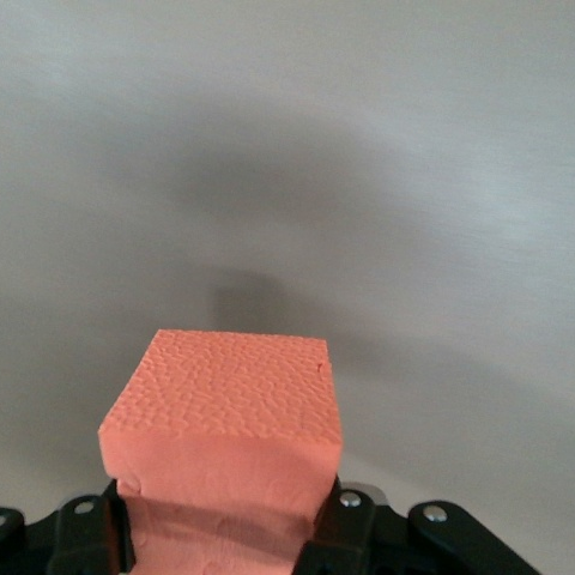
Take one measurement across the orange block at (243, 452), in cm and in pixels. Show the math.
Real size ≈ 5.9 cm
Edges: (102, 452), (340, 452)
Size in pixels = 340 − 102 = 238 px
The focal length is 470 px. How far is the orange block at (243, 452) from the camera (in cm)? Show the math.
Distance = focal length × real size ÷ size in pixels = 470 × 5.9 ÷ 238 = 11.7 cm
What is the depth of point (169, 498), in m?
0.12
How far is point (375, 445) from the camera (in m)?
0.25
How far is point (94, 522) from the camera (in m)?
0.11
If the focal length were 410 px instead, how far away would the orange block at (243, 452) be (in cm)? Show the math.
Distance = focal length × real size ÷ size in pixels = 410 × 5.9 ÷ 238 = 10.2 cm
